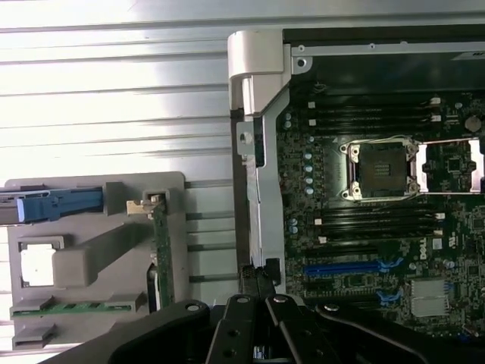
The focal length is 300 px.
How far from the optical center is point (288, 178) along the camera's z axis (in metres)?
0.357

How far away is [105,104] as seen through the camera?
14.48 inches

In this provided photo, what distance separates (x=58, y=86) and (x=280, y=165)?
0.291m

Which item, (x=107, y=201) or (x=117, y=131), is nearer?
(x=107, y=201)

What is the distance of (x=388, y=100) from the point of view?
1.167ft

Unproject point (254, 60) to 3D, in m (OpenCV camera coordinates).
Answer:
(0.009, -0.085, 0.203)

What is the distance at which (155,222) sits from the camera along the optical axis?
0.290m

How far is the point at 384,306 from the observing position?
0.365 m

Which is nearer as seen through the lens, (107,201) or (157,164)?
(107,201)

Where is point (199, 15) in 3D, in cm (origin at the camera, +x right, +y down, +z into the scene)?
(-5.3, -20.9, 36.4)

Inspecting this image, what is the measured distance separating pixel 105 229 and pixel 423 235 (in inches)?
15.18

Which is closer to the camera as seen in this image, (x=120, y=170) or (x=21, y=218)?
(x=21, y=218)

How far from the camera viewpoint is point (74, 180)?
0.365 metres

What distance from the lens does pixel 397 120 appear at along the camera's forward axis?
1.170ft

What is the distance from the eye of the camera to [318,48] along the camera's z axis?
8.08 inches

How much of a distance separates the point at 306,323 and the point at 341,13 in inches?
15.35

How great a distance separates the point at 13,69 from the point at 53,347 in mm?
352
